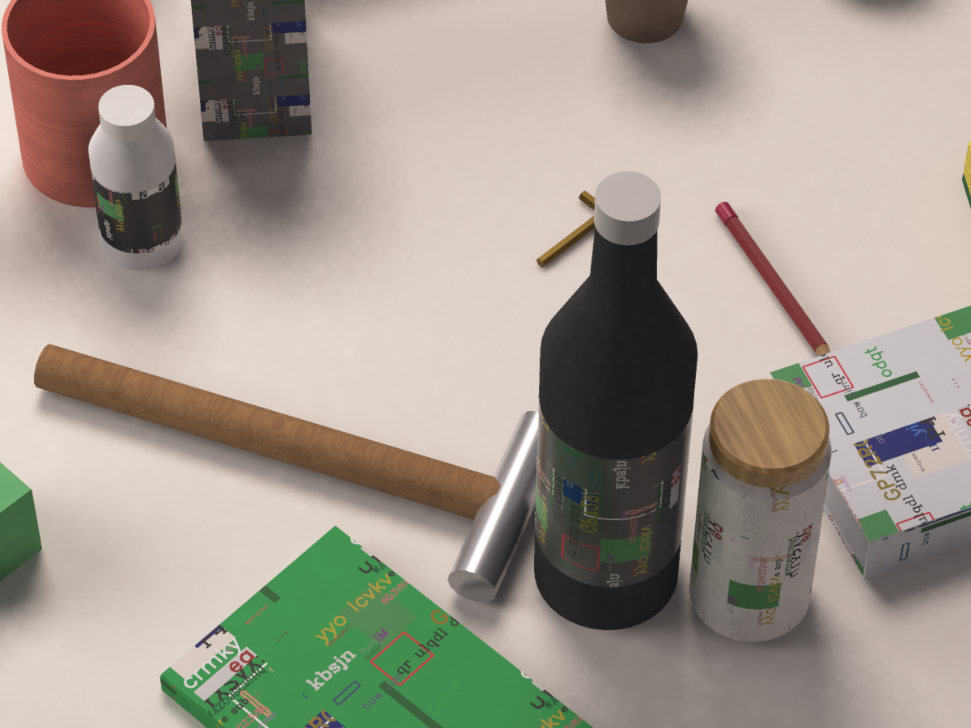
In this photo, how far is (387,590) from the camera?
174.1 centimetres

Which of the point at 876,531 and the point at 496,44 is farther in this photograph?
the point at 496,44

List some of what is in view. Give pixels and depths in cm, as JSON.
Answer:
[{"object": "bottle", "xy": [135, 181], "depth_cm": 183.0}, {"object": "hex key", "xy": [572, 236], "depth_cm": 189.9}]

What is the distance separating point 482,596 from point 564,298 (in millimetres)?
210

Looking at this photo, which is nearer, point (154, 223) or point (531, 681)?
point (531, 681)

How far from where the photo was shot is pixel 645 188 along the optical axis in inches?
60.29

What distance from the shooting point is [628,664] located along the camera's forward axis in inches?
68.13

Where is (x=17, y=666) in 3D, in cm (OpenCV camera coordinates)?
(-24.1, 15.5, 172.8)

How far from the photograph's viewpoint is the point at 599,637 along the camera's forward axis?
1740 millimetres

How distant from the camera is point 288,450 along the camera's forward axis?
1.79 meters

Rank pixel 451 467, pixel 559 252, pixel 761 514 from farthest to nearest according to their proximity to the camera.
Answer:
pixel 559 252, pixel 451 467, pixel 761 514

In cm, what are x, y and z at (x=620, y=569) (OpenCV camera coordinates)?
(6.8, 10.4, 169.9)

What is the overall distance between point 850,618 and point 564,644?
0.15m

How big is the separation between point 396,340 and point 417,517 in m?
0.12

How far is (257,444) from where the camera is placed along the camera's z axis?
179.4cm

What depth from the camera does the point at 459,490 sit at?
1.77 metres

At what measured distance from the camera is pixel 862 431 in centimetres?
178.1

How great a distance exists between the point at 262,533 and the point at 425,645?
4.67 inches
